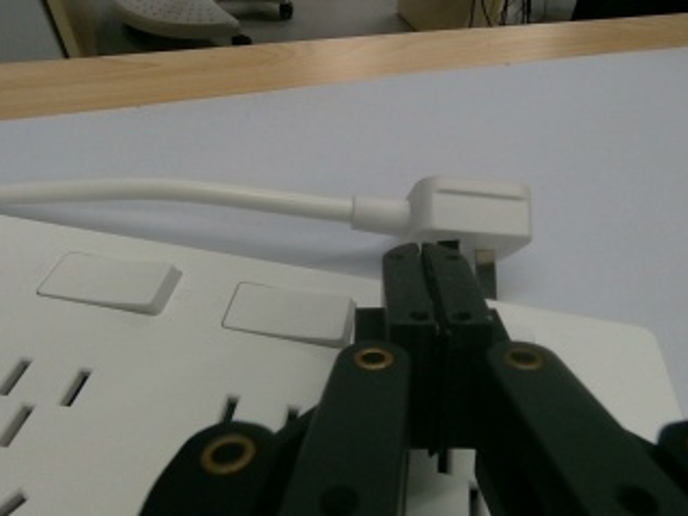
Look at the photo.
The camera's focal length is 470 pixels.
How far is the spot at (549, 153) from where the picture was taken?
210 millimetres

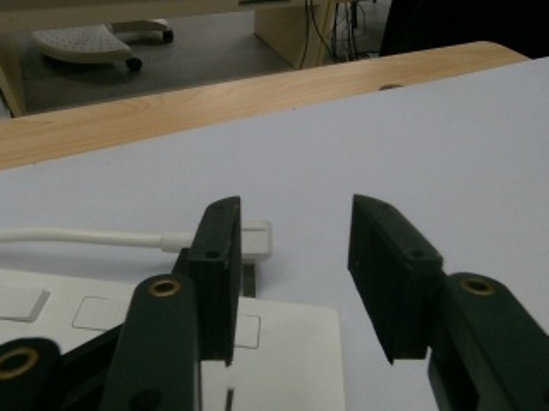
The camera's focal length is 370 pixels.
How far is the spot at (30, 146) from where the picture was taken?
281 millimetres

